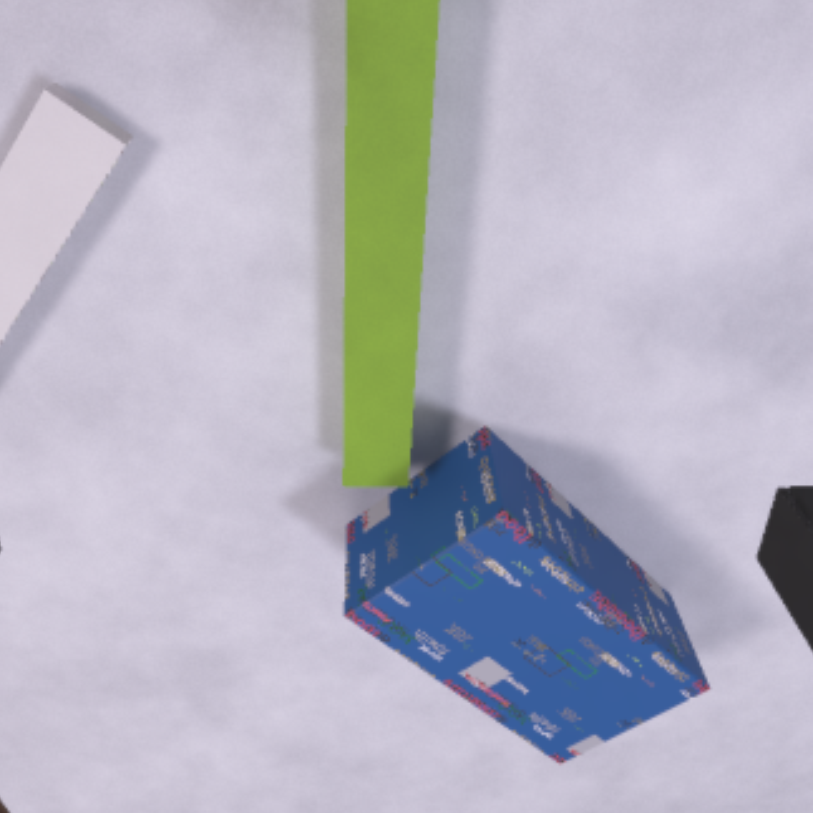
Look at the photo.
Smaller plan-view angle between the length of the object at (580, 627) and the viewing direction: 39 deg
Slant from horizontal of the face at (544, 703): 0 deg
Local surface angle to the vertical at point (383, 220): 90 deg
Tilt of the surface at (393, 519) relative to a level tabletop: 90 deg
